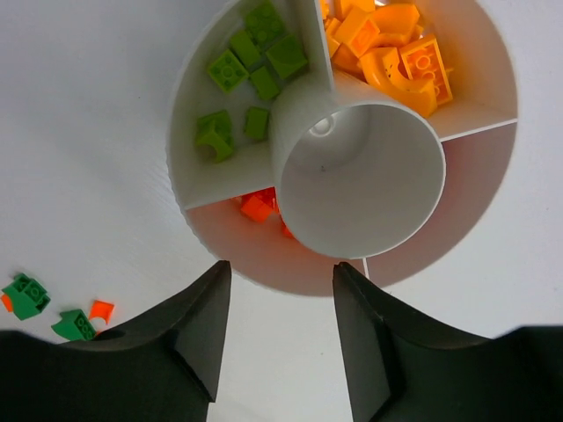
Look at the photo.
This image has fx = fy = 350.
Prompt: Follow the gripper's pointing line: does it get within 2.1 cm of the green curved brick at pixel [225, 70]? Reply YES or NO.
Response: NO

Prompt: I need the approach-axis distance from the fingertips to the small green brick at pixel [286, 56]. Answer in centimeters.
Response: About 9.4 cm

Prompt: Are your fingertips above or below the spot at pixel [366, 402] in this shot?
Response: Above

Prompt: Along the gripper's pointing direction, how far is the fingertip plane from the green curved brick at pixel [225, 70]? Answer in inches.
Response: About 3.5 in

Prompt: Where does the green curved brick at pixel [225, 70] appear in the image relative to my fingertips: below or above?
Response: Above

